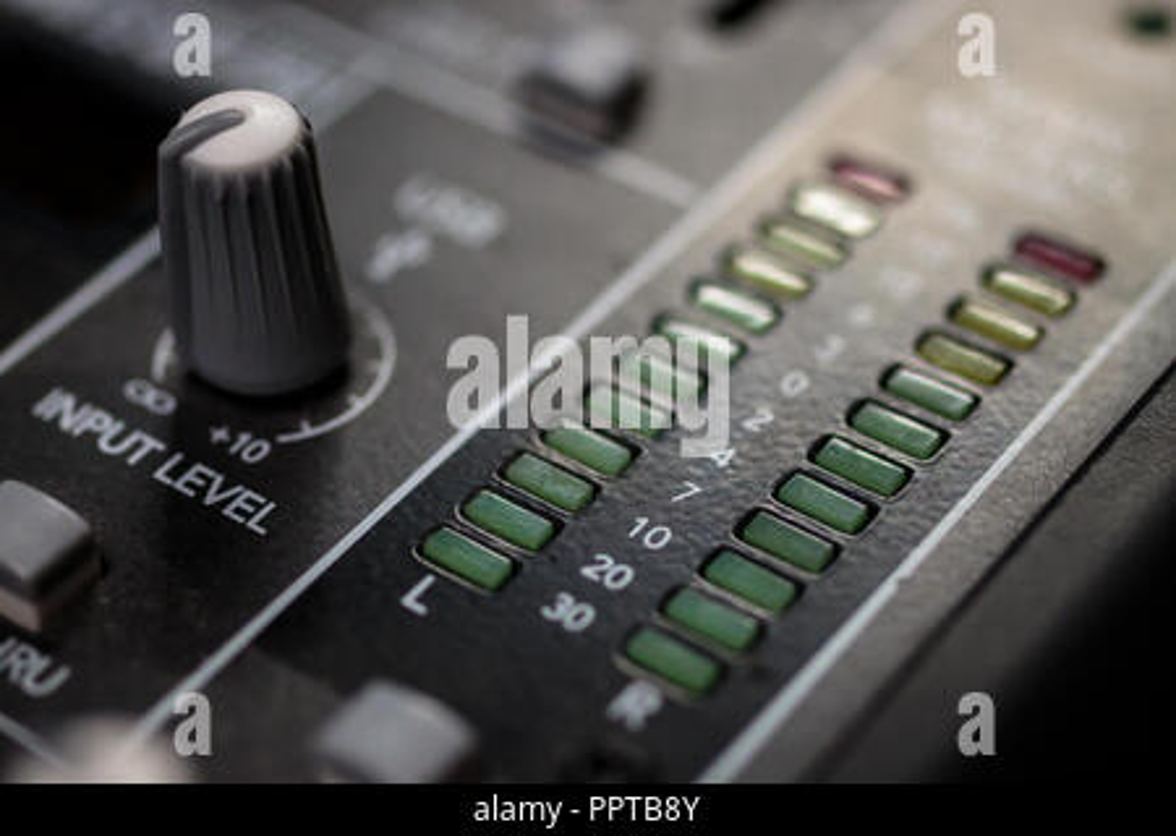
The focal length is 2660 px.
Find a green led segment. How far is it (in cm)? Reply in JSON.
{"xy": [672, 659], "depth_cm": 12.5}
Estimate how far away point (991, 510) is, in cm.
13.1
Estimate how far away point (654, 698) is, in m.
0.124
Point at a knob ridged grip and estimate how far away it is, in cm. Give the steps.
Location: (249, 246)
Edges: (226, 95), (273, 393)
Size in pixels = sqrt((273 - 226)^2 + (393 - 95)^2) = 302 px
Actual size ≈ 1.5 cm
Depth = focal length * actual size / size in pixels = 2660 * 1.5 / 302 = 13.2 cm
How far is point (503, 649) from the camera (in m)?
0.126
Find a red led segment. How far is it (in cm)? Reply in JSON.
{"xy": [1059, 257], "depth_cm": 14.5}
